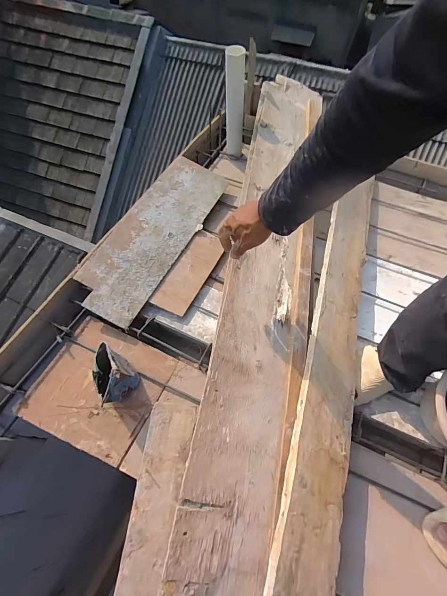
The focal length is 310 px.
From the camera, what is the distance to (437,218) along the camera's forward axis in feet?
3.607

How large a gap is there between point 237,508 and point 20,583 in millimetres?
1438

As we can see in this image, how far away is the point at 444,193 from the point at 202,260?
939mm

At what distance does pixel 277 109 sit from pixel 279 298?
0.795m

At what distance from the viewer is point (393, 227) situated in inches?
42.62

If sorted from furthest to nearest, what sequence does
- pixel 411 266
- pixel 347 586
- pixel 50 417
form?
pixel 411 266 → pixel 50 417 → pixel 347 586

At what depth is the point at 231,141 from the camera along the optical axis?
1.270m

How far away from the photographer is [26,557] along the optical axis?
132.7 centimetres

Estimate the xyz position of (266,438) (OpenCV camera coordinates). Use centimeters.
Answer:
(8.7, 28.3, 61.7)

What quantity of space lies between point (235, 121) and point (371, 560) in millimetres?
1438

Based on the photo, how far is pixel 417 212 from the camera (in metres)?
1.112

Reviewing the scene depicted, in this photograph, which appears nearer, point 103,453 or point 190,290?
point 103,453

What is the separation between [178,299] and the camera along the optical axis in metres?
0.912

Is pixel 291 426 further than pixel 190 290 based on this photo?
No

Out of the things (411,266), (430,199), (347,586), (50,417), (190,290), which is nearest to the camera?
(347,586)

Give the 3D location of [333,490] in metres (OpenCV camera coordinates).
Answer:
(0.220, 0.383, 0.611)

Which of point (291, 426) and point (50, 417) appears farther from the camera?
point (50, 417)

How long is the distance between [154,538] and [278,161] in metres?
1.050

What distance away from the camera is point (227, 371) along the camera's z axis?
0.647 metres

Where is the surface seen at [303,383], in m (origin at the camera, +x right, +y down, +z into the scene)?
(0.170, 0.180, 0.647)

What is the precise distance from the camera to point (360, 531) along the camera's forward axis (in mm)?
663

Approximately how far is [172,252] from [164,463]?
588mm

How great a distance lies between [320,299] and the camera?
2.439 ft
